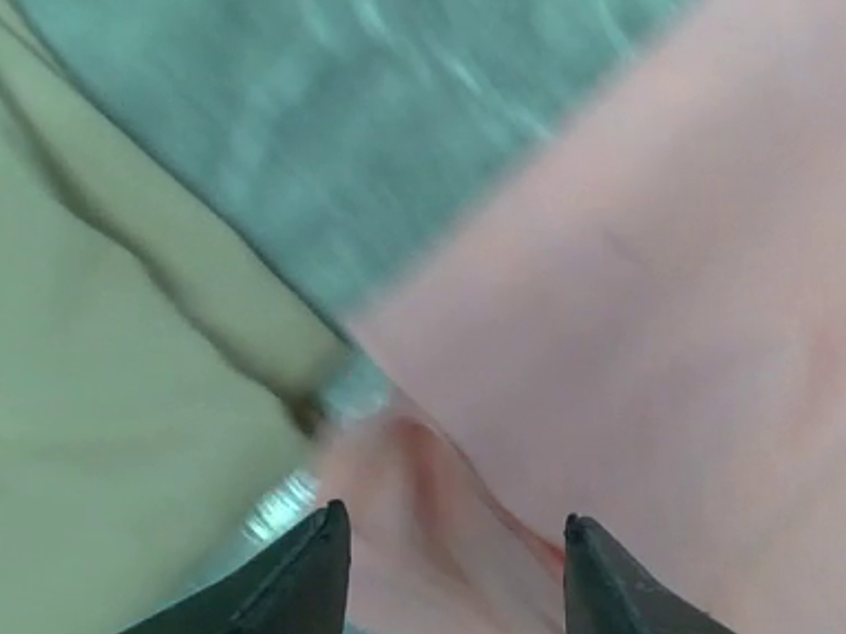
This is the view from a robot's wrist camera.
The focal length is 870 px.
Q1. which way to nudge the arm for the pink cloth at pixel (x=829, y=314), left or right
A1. right

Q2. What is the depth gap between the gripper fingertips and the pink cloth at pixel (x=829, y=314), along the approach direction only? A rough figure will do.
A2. 11 cm

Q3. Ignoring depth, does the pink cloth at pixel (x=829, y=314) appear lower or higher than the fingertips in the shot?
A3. higher

